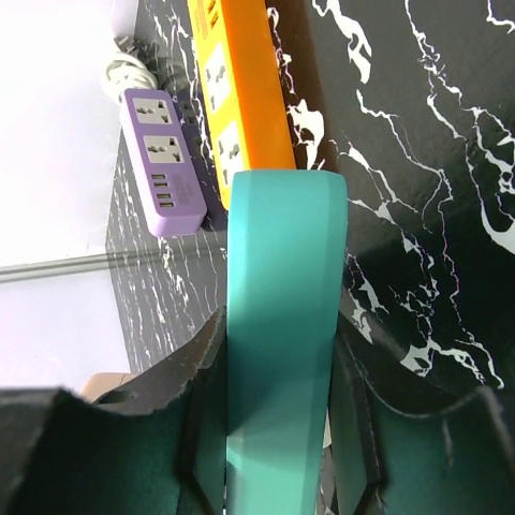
to get centred horizontally in the frame, the purple power strip at [175, 208] needs to go right.
The displacement taking the purple power strip at [175, 208] to the orange power strip at [234, 47], expressed in the camera's left/right, up/down and forward/back, is 6.8 cm right, 7.7 cm up and 13.0 cm back.
